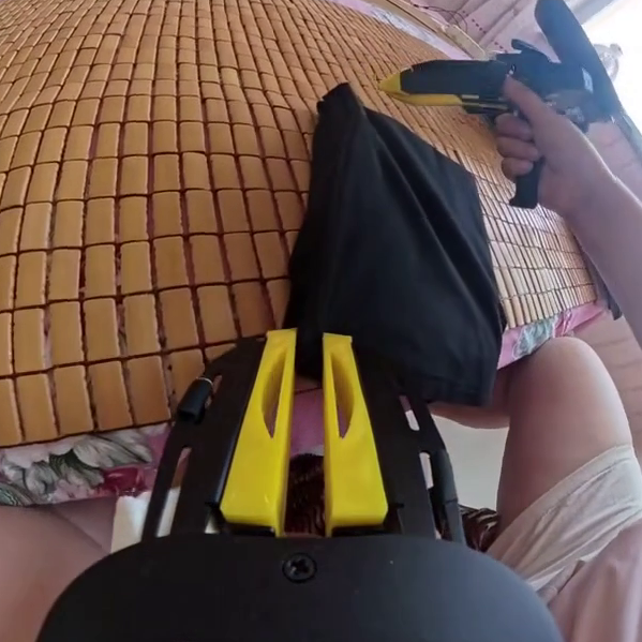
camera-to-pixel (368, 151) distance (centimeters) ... 24
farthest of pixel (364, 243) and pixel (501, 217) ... pixel (501, 217)
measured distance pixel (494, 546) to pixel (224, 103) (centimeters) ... 56
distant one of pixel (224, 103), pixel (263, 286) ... pixel (224, 103)
